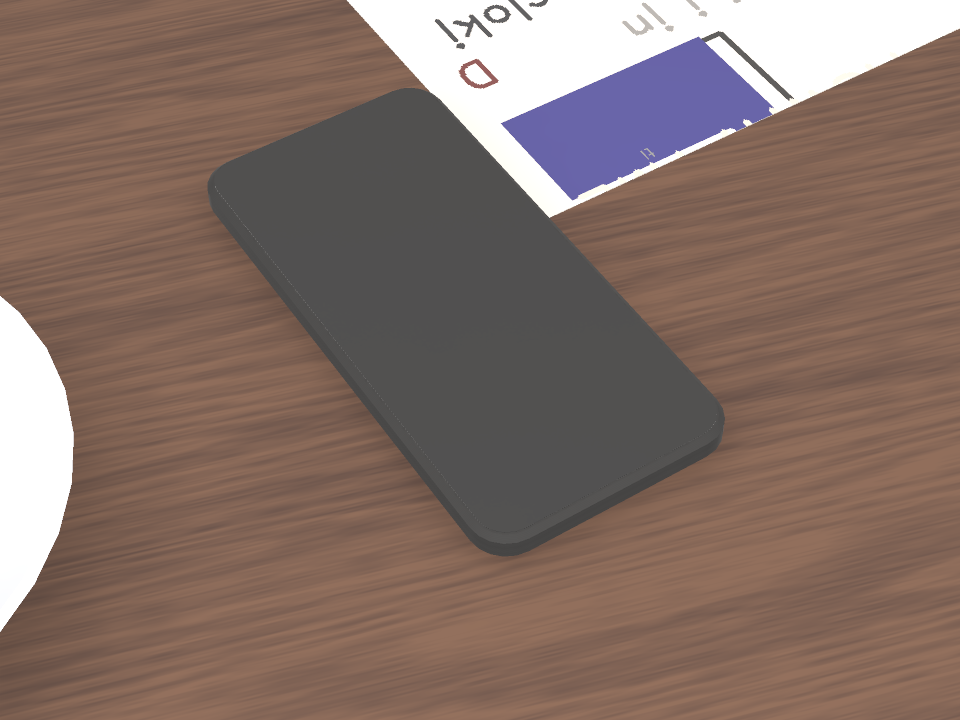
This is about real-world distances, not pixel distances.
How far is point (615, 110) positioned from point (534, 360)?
101mm

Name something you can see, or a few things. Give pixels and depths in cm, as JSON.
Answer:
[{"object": "phone", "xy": [465, 320], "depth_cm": 51.9}]

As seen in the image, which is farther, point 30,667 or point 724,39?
point 724,39

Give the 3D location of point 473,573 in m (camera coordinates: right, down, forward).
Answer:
(-0.001, 0.049, 0.480)

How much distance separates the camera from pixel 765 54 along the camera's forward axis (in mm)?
595

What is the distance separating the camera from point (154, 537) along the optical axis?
487mm

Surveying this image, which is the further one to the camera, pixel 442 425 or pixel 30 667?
pixel 442 425

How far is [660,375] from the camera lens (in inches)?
19.99

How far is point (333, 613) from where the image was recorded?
0.473 m

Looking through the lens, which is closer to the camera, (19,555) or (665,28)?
(19,555)

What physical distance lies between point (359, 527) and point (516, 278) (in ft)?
0.264

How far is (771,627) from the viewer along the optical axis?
0.471 metres

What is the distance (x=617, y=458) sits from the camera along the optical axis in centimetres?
49.1

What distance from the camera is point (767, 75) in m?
0.589

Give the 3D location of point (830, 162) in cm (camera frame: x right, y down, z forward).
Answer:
(9.4, -5.3, 56.7)

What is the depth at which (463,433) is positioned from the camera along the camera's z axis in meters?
0.496

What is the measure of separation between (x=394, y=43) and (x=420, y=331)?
0.383 ft

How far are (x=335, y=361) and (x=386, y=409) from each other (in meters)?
0.023
